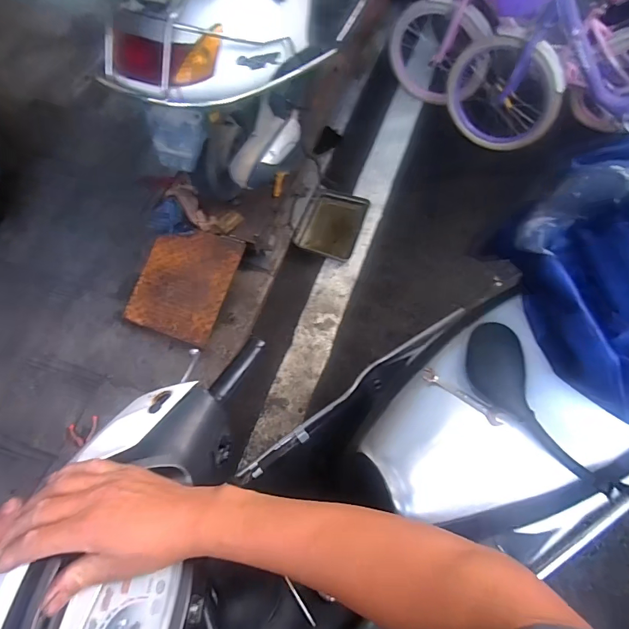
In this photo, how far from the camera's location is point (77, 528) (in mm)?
318

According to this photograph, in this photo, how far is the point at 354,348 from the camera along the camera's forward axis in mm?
1553

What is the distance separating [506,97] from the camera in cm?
169.5

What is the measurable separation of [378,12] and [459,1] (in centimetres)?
90.6

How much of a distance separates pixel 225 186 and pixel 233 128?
0.661ft

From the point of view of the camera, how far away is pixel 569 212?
637mm

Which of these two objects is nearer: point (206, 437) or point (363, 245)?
point (206, 437)

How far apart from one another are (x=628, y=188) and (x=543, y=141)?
61.31 inches

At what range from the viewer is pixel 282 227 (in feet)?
5.615

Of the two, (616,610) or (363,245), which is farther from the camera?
(363,245)

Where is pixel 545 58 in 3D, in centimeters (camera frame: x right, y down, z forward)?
(85.6, -94.7, 149.8)

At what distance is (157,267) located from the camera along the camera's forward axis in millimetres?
1551

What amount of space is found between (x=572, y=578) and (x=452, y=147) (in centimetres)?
186.1

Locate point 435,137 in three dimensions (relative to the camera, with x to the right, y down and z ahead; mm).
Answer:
(623, -908, 2078)

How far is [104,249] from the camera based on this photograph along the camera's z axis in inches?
63.79

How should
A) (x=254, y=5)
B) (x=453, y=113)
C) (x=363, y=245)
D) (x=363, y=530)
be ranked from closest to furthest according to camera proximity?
(x=363, y=530), (x=254, y=5), (x=363, y=245), (x=453, y=113)

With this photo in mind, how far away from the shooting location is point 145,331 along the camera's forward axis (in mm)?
1534

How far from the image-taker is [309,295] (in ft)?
5.356

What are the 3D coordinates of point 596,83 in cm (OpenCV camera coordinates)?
(111.0, -90.9, 159.3)

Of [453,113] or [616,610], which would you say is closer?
[616,610]

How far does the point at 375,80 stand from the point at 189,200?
1.373 metres

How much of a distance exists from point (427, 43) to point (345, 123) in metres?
0.504

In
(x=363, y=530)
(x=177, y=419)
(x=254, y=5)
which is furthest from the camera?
(x=254, y=5)
